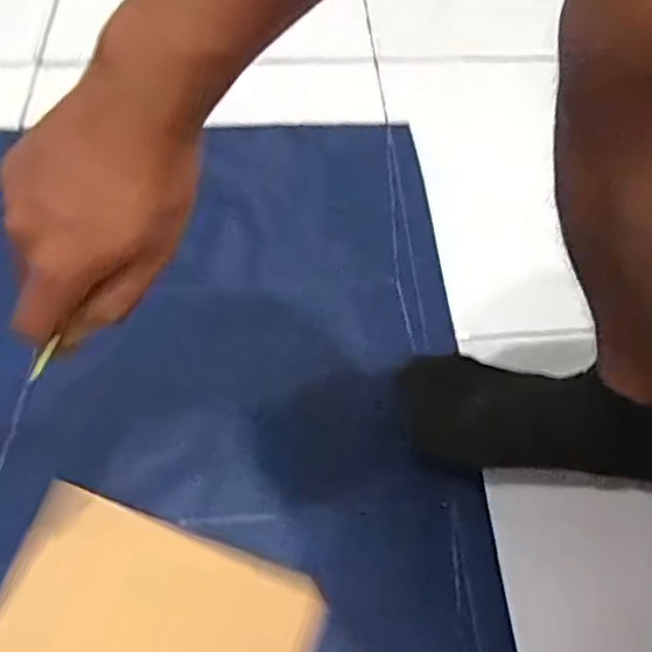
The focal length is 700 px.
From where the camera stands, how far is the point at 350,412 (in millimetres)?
576

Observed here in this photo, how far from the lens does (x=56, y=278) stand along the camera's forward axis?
31.1 centimetres

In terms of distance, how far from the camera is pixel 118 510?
0.551 meters

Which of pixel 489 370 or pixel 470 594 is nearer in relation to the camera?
pixel 470 594

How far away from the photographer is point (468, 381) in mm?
571

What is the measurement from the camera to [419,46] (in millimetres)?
853

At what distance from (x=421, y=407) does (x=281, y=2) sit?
1.196ft

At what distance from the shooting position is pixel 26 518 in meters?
0.554

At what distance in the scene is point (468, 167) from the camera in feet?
3.280

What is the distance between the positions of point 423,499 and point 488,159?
59.8 centimetres

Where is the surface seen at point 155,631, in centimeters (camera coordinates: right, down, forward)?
(-11.9, 21.4, 54.6)

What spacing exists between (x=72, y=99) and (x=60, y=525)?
1.180ft

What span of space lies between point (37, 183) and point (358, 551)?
0.353 m

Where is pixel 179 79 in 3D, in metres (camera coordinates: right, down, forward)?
(-0.059, -0.101, 0.278)

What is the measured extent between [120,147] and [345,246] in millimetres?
407

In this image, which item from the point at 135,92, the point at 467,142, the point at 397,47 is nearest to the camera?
the point at 135,92

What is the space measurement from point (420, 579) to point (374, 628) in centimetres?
4.5

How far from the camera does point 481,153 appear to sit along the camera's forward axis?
98.1 centimetres

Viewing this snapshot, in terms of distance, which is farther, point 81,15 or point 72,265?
point 81,15

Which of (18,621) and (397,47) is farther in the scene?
(397,47)

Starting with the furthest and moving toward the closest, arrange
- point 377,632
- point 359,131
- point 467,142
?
point 467,142, point 359,131, point 377,632

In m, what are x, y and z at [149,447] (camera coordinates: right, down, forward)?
(-0.137, 0.092, 0.583)

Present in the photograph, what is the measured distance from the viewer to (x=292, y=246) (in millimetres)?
685
